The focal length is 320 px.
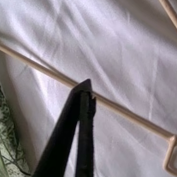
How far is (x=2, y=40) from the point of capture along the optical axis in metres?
0.22

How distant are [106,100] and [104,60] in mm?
29

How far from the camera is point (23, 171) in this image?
0.852 feet

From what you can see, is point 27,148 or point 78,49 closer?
point 78,49

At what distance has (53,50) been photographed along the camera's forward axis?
21.2 cm

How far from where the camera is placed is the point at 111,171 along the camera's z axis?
24.4 centimetres

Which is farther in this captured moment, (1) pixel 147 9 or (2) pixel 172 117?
(2) pixel 172 117

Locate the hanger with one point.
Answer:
(10, 49)

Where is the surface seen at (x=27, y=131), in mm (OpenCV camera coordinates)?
(-47, 34, 251)

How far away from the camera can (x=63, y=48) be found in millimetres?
208

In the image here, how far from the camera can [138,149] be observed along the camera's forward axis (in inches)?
8.91

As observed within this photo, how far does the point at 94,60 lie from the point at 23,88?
0.202 ft

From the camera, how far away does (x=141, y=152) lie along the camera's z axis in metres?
0.23

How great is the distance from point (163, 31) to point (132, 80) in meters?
0.04

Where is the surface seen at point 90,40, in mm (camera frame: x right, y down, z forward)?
(2, -30, 200)

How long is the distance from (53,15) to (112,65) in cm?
4.8

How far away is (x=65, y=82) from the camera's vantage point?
217 mm

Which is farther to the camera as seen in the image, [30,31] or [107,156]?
[107,156]
